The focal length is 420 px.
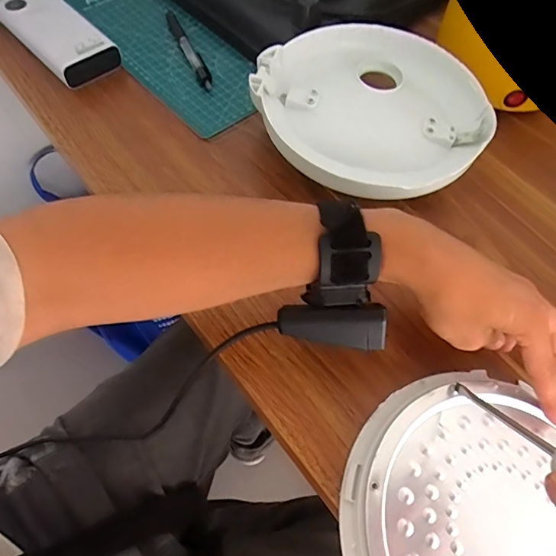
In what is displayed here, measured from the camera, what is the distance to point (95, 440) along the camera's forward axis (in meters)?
0.422

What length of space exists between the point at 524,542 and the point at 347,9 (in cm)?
52.3

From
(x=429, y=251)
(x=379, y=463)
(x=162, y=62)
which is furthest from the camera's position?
(x=162, y=62)

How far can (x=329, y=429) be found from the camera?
300 millimetres

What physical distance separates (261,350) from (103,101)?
321 mm

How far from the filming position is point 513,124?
1.392ft

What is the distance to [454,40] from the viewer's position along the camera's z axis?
0.571m

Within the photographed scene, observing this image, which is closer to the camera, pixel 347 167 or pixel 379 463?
pixel 379 463

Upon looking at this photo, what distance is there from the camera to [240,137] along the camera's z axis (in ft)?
1.414

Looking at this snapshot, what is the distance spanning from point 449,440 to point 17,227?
29.4cm

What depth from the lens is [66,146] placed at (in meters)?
0.415

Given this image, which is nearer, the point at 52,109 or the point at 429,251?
the point at 429,251

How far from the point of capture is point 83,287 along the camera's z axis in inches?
8.82

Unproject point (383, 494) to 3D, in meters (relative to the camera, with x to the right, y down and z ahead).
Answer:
(0.065, 0.135, 0.264)

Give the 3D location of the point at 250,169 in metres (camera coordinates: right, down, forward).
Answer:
(-0.027, -0.107, 0.421)

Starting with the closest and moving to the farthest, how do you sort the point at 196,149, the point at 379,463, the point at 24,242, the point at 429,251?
the point at 24,242, the point at 429,251, the point at 379,463, the point at 196,149

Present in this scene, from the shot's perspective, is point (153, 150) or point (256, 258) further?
point (153, 150)

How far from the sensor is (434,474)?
0.278m

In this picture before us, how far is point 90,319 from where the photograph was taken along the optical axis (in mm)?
242

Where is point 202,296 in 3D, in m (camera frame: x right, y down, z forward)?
(-0.045, 0.011, 0.250)

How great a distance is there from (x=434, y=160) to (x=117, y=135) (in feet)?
1.019

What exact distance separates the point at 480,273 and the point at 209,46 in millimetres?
408

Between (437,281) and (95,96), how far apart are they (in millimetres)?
401
